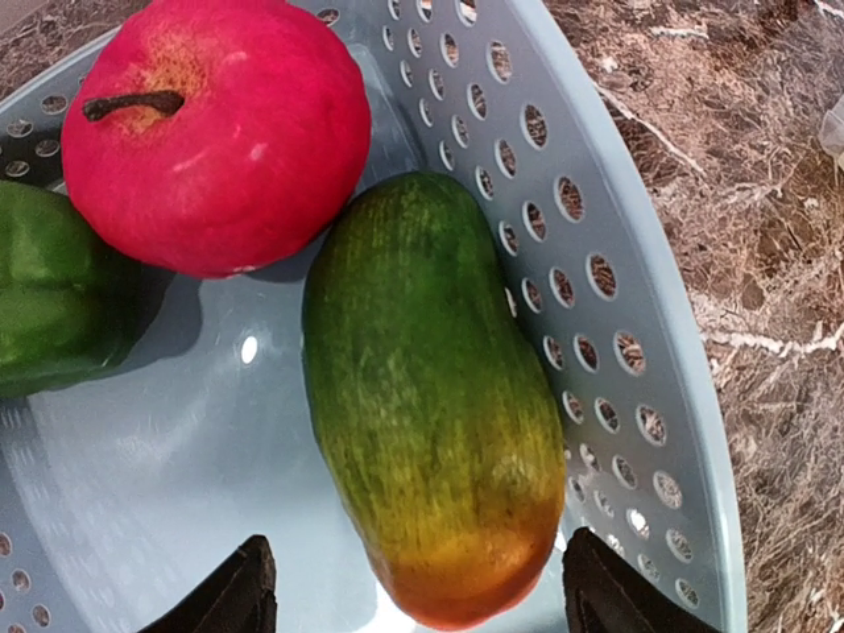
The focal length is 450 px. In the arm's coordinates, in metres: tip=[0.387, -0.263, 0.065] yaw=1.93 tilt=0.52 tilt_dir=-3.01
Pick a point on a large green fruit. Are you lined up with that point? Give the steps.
Large green fruit: at (438, 427)
Going straight down, the gripper lands at: (421, 557)
Gap right in the image ≈ 0.002 m
Gap up in the image ≈ 0.031 m
Image right, in the arm's axes = (cos(yaw), sin(yaw)) = (cos(1.93), sin(1.93)) = (-0.352, 0.936)
Image up, in the arm's axes = (-sin(yaw), cos(yaw)) = (-0.936, -0.352)
Move = gap right × image right + gap up × image up = 0.002 × (-0.352, 0.936) + 0.031 × (-0.936, -0.352) = (-0.030, -0.009) m
Goal = tip + move = (0.387, -0.263) + (-0.030, -0.009) = (0.357, -0.272) m
Length of the move = √((-0.030)² + (-0.009)²) = 0.031 m
Lined up (within 0.02 m)? 0.031 ≥ 0.02, so no
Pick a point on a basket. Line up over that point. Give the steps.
Basket: at (139, 474)
Going straight down, the gripper lands at: (421, 557)
Gap right in the image ≈ -0.091 m
Gap up in the image ≈ 0.005 m
Image right, in the arm's axes = (cos(yaw), sin(yaw)) = (cos(1.93), sin(1.93)) = (-0.352, 0.936)
Image up, in the arm's axes = (-sin(yaw), cos(yaw)) = (-0.936, -0.352)
Move = gap right × image right + gap up × image up = -0.091 × (-0.352, 0.936) + 0.005 × (-0.936, -0.352) = (0.027, -0.087) m
Goal = tip + move = (0.387, -0.263) + (0.027, -0.087) = (0.414, -0.350) m
Length of the move = √(0.027² + (-0.087)²) = 0.091 m
Lined up before moving (within 0.02 m)? 0.091 ≥ 0.02, so no
